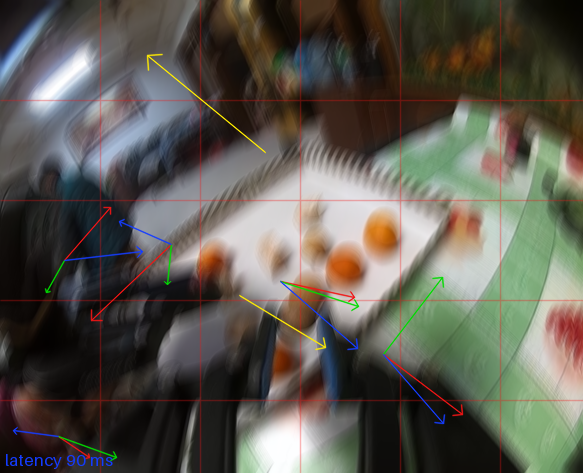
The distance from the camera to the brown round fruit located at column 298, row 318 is 0.11 meters.
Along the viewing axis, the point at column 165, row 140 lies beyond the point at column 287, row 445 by 2.63 meters.
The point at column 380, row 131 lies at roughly 1.20 meters from the camera.
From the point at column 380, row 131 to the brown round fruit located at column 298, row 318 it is 1.49 meters.
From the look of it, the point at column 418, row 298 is 0.16 meters from the camera.
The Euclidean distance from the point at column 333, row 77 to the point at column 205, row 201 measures 1.77 meters.
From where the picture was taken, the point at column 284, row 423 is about 0.13 meters away.
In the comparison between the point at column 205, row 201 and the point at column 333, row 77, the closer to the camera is the point at column 333, row 77.
